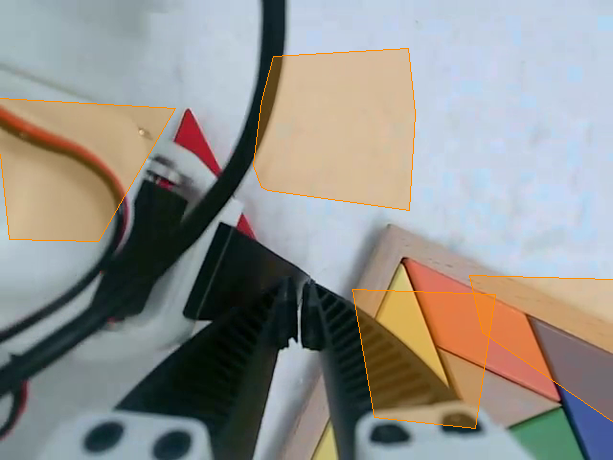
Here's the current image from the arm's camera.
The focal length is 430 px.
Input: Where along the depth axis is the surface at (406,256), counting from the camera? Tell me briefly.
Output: Looks like 17cm.
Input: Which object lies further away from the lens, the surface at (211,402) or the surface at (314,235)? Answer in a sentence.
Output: The surface at (314,235) is the farther one.
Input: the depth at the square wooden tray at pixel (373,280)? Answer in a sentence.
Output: I'd say 17cm.
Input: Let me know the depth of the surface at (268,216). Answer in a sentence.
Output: It's about 18cm away.
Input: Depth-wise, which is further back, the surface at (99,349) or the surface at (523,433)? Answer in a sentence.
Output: It's the surface at (523,433).
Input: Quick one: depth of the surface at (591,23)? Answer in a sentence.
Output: It's roughly 19cm from the lens.
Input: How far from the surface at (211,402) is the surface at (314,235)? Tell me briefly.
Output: Around 10cm.
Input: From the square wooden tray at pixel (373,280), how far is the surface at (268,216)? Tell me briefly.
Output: About 5cm, straight-line.
